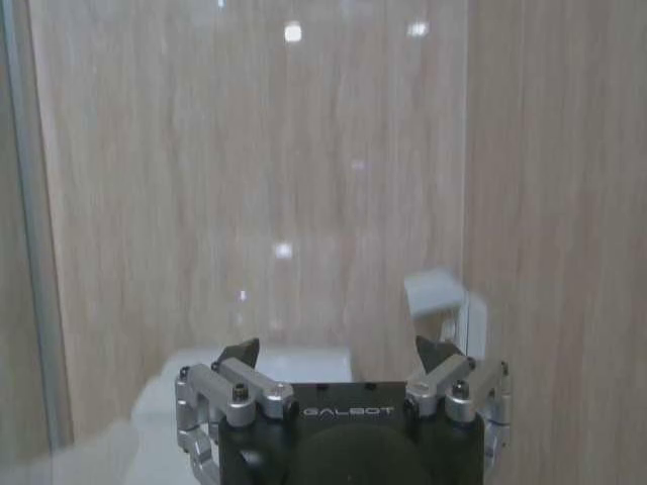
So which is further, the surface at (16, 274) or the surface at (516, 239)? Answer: The surface at (16, 274)
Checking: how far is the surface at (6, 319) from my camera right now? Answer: Approximately 30.2 inches
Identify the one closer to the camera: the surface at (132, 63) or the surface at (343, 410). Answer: The surface at (343, 410)
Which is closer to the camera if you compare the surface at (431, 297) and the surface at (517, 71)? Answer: The surface at (517, 71)
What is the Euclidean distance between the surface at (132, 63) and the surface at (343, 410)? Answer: Approximately 35.7 inches
